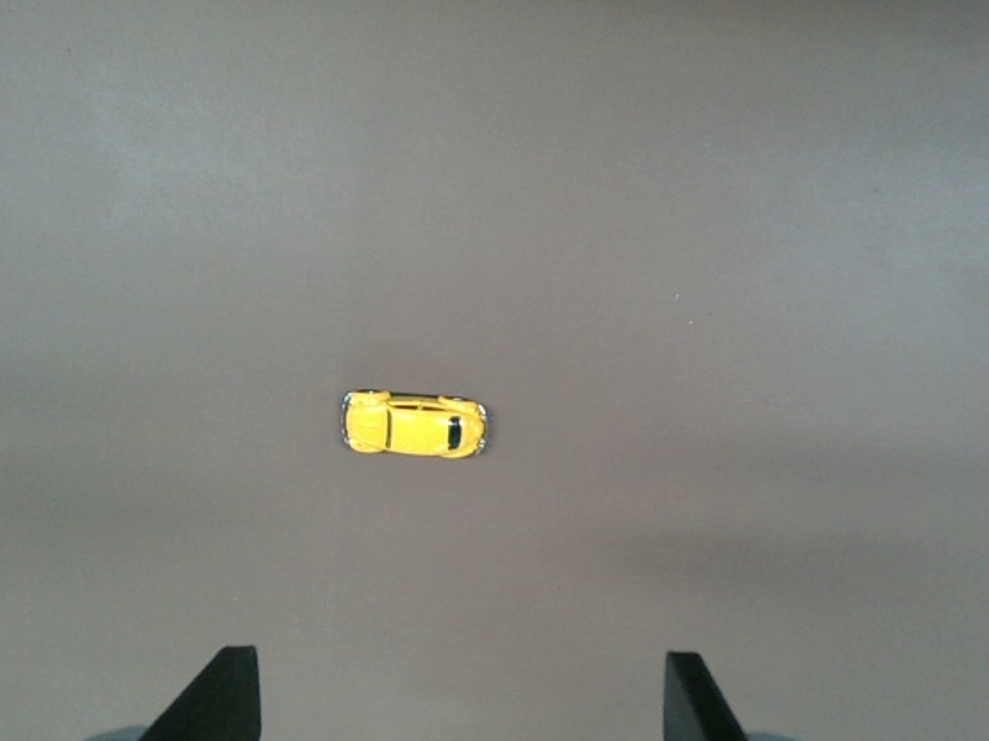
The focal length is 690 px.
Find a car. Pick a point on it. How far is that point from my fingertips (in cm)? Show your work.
Where the fingertips would meet: pixel (467, 666), depth ≈ 16.4 cm
Car: pixel (395, 422), depth ≈ 51.0 cm
Forward = object depth - fingertip depth = 51.0 - 16.4 = 34.6 cm
Right of the fingertips ≈ -7.6 cm
Down from the fingertips ≈ -5.5 cm
Distance = √(forward² + right² + down²) = √(34.6² + (-7.6)² + (-5.5)²) = 35.8 cm
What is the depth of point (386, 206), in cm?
51.2
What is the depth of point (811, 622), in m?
0.576
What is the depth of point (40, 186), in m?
0.510
